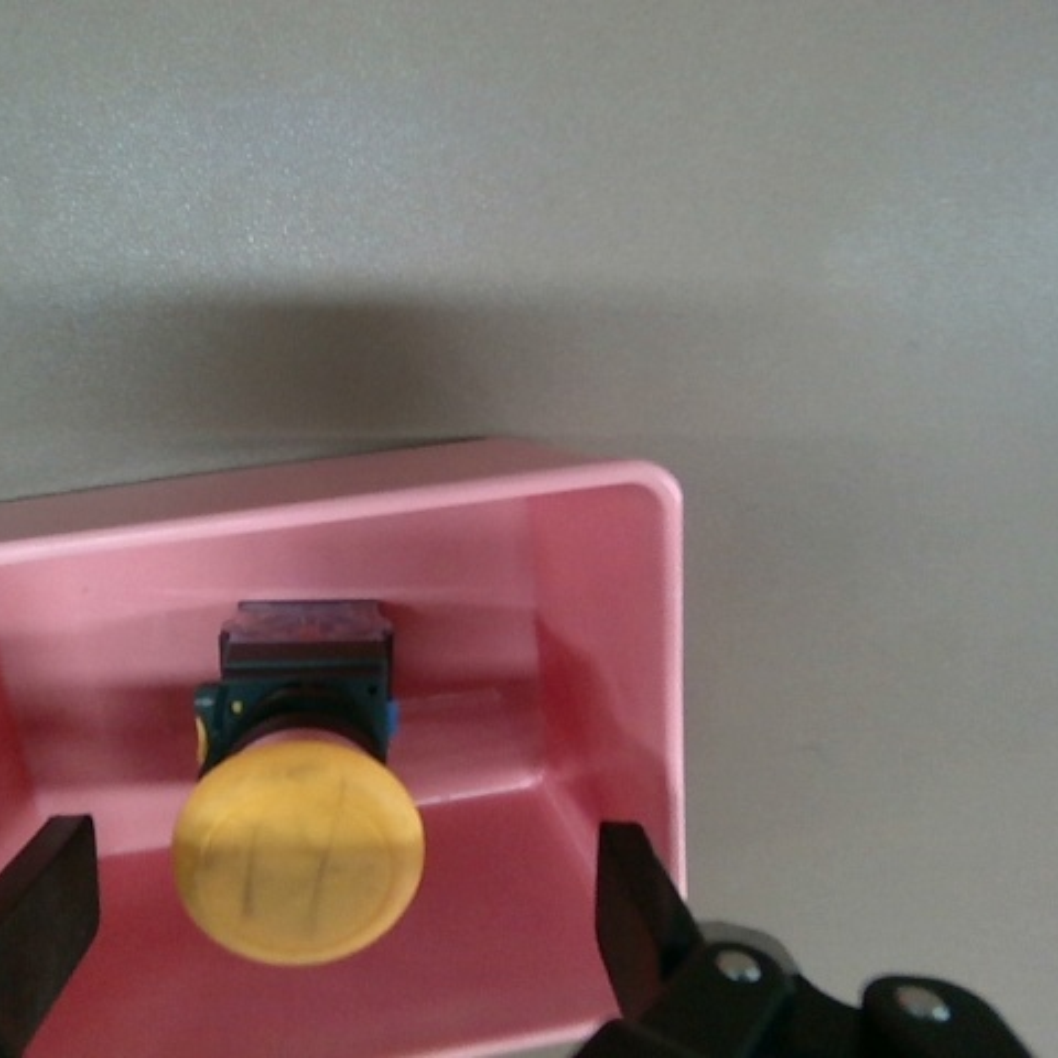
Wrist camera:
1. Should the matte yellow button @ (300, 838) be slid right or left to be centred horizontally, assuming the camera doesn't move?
right
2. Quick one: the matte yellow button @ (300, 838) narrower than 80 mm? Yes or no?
yes
